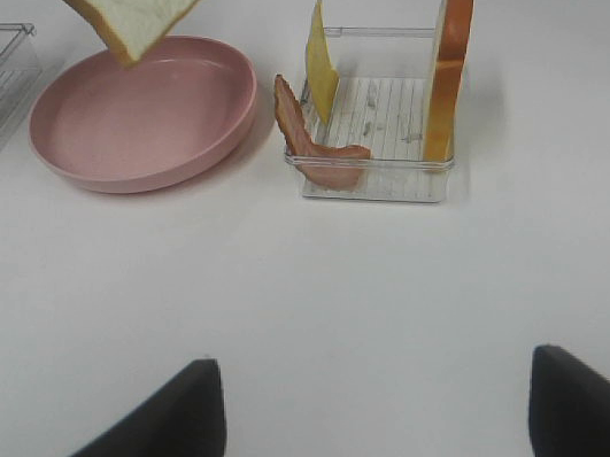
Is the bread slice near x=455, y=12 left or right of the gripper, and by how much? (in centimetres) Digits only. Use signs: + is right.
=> 7.0
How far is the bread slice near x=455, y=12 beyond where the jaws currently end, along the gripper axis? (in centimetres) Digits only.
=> 34.4
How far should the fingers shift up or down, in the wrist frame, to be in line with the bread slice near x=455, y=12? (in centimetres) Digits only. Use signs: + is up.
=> 7.9
